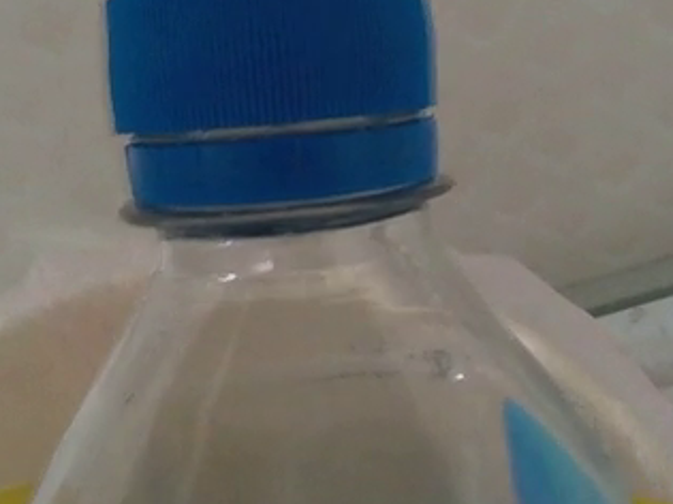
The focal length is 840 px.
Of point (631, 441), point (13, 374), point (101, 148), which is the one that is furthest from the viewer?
point (101, 148)

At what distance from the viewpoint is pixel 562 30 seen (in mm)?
418

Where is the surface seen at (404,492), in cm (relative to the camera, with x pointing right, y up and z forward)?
(0.5, -1.9, 6.9)

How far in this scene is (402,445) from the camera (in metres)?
0.070

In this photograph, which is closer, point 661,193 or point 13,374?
point 13,374

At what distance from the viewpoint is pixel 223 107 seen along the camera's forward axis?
0.243 feet

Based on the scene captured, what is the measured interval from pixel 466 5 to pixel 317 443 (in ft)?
1.174

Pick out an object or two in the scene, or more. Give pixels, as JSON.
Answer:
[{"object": "blue-capped clear plastic bottle", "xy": [300, 438]}]

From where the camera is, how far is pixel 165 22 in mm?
75

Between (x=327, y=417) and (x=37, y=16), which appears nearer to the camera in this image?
(x=327, y=417)

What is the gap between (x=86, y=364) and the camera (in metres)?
0.269

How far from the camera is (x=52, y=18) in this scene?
0.364 m

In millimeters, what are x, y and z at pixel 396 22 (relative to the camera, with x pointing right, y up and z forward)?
(6, 21, 77)

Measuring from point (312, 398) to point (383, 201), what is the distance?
19 millimetres

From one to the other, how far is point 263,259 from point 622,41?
1.311 feet

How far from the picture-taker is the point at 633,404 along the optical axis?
0.189m

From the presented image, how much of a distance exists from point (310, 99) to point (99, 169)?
381 mm

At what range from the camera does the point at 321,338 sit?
0.074m
